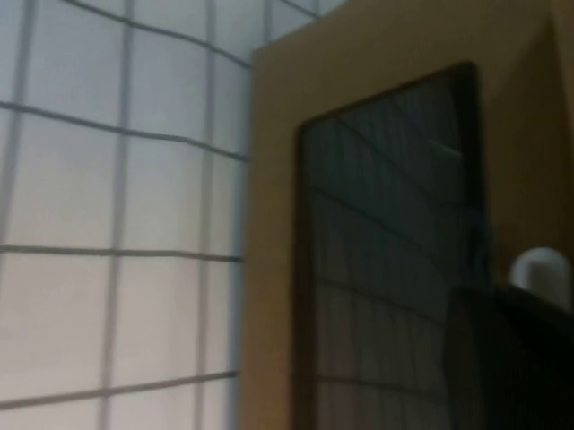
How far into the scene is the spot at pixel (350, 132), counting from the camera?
around 20.7 cm

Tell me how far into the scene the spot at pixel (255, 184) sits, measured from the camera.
around 24.0 cm

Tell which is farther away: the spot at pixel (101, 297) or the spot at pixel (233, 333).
the spot at pixel (233, 333)

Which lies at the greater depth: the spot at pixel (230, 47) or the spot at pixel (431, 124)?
the spot at pixel (230, 47)

